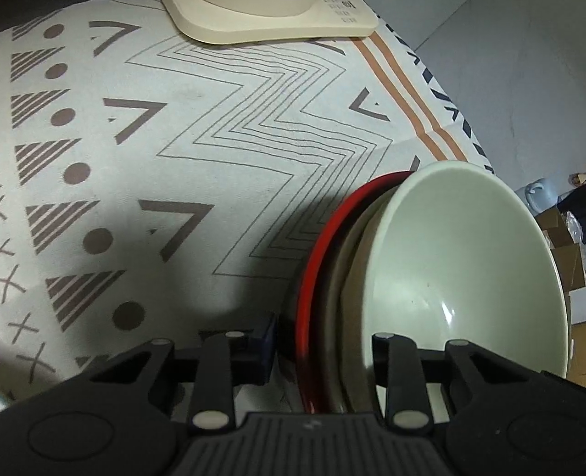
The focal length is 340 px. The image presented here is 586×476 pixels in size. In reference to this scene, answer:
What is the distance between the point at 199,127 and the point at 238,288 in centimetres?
10.9

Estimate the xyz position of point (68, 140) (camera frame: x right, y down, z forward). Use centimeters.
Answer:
(-14.3, -6.1, 17.6)

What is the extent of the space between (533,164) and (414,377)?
94.2 centimetres

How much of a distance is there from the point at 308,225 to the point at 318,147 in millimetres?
65

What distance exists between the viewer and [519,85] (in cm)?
68.2

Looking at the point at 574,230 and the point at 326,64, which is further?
the point at 574,230

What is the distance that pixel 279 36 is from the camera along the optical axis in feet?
0.846

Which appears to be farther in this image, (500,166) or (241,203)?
(500,166)

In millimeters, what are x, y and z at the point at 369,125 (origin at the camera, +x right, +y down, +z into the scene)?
(66, -99, 282)

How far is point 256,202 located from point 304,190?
1.46 inches

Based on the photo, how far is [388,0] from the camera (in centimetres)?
57.5

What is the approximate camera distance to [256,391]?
179mm

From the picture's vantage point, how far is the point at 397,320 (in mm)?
182

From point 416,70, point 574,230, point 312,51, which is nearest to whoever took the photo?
point 312,51

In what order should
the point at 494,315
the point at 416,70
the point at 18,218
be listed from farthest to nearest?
the point at 416,70, the point at 494,315, the point at 18,218

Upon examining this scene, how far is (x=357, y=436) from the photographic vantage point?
0.180 feet

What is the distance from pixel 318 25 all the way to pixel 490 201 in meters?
0.223

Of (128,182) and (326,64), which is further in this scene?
(326,64)

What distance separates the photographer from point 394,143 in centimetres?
28.8

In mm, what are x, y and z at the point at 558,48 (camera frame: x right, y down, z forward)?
(637, -466, 545)

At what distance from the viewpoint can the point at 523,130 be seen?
0.730 metres

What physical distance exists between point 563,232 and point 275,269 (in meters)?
1.384

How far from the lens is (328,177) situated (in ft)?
0.799
